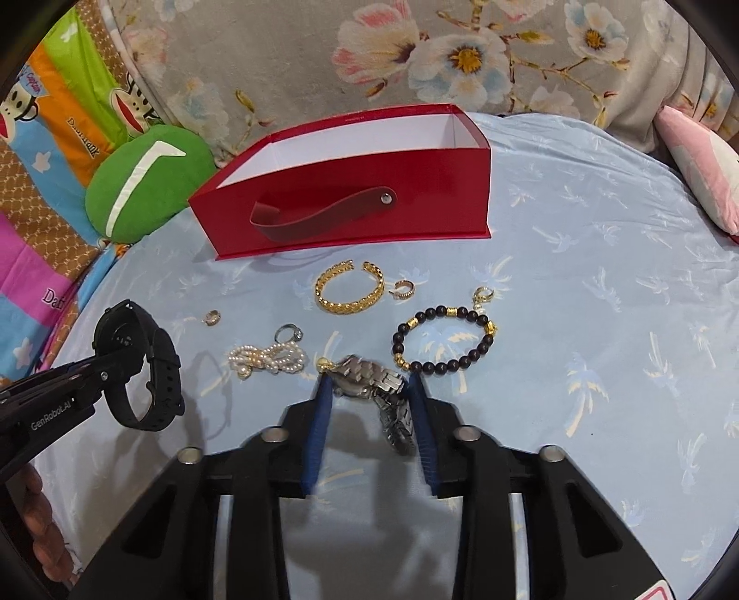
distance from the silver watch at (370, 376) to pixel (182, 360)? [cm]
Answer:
About 21.0 centimeters
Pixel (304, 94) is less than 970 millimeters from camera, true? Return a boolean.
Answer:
True
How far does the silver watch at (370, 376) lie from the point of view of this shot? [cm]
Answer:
About 12.1 centimeters
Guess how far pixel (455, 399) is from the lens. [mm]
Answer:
About 164 millimeters
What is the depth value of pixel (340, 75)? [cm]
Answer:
About 43.2 centimeters
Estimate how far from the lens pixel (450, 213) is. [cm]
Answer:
About 25.1 centimeters
